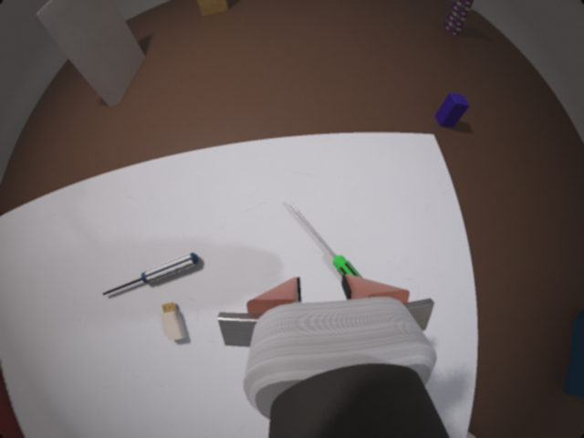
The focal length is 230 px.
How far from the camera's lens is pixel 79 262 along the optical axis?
0.21 m

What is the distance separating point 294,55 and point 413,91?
82.4cm

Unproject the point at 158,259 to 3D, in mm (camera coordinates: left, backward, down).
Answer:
(145, -213, 44)

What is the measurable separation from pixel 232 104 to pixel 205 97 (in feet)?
0.70

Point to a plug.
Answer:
(172,322)

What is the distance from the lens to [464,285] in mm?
189

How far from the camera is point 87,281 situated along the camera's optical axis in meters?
0.21

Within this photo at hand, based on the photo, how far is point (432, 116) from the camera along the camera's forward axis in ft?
3.47

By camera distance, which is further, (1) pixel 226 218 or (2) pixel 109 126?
(2) pixel 109 126

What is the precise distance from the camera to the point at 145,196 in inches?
9.30

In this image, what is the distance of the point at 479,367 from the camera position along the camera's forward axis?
647 millimetres

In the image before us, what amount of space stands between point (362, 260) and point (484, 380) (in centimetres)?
125.4

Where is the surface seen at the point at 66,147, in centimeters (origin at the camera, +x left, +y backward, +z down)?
(199.6, -119.7, -63.3)

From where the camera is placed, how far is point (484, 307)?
0.74 m

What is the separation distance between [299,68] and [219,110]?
57.1cm

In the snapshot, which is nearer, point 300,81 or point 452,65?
point 300,81

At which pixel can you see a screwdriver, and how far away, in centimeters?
(338, 259), 19.3 centimeters

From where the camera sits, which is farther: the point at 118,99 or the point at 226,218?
the point at 118,99

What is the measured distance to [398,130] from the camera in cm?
102.6
